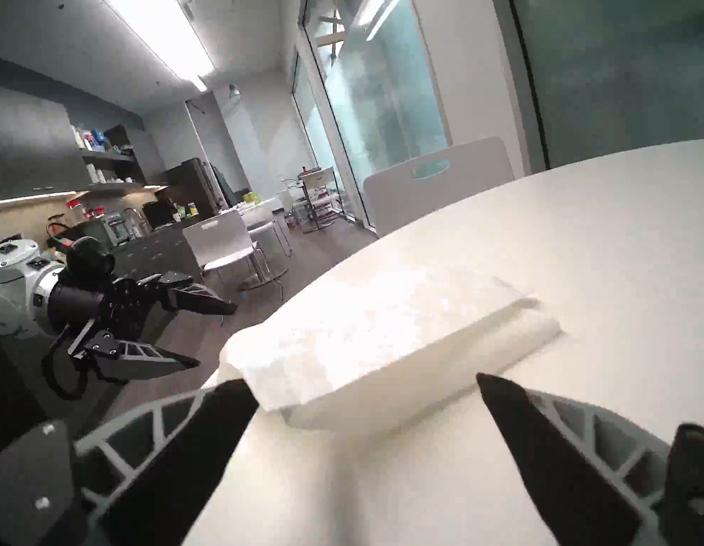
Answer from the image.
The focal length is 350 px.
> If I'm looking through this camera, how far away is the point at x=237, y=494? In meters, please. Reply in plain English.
Roughly 0.14 m from the viewpoint.
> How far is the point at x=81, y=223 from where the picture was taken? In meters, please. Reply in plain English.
2.82 m from the camera.
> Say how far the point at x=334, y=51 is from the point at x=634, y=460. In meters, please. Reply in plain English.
It comes to 3.56 m.
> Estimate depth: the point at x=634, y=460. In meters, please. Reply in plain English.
The depth is 0.06 m.
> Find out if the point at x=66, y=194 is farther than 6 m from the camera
No
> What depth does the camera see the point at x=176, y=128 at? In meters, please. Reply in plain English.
The depth is 5.88 m.
